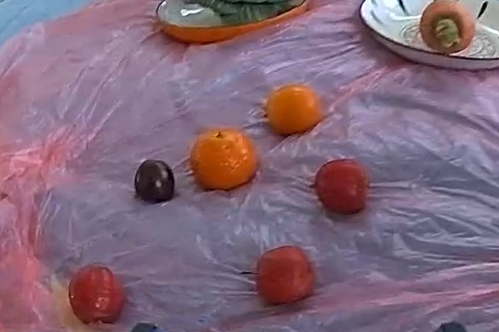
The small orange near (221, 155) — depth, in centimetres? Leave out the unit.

34.8

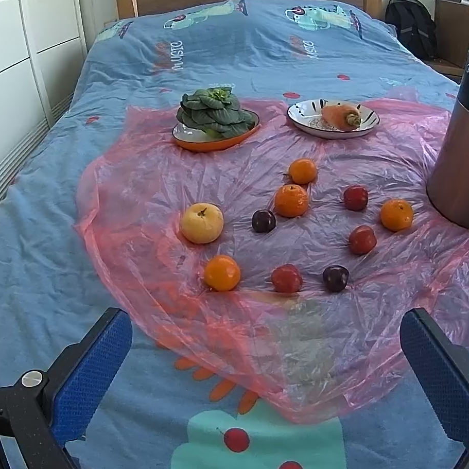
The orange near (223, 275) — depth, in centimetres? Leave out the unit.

32.4

